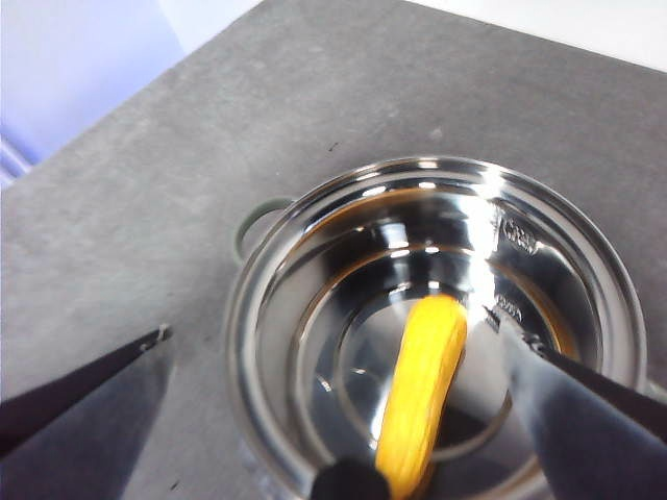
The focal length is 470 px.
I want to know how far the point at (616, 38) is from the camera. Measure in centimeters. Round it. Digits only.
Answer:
52
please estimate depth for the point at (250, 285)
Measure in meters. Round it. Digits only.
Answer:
0.30
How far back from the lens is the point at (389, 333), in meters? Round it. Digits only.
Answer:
0.38
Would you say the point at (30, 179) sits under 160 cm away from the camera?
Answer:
Yes.
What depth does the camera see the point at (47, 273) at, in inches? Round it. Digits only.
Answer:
21
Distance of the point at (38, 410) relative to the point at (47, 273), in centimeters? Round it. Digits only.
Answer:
53
